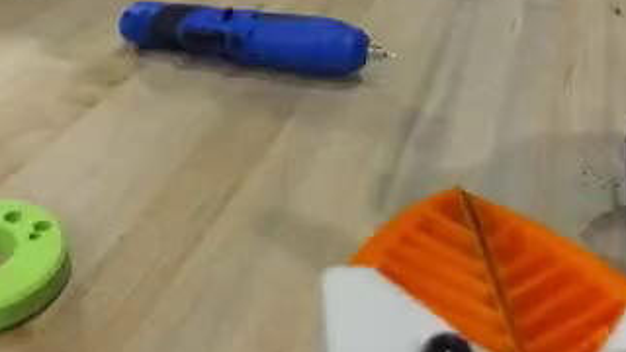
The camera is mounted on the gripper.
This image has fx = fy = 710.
Of the two, the point at column 32, row 165 and the blue screwdriver near column 245, row 34, which is closest to the camera?
Answer:
point at column 32, row 165
From where this photo was taken, how far away is the point at column 335, row 220 (inches)? Just the number.
Answer:
18
Work out how far the point at column 513, row 235 is from the camera's viewpoint. In inches, please. Just the number.
Answer:
6
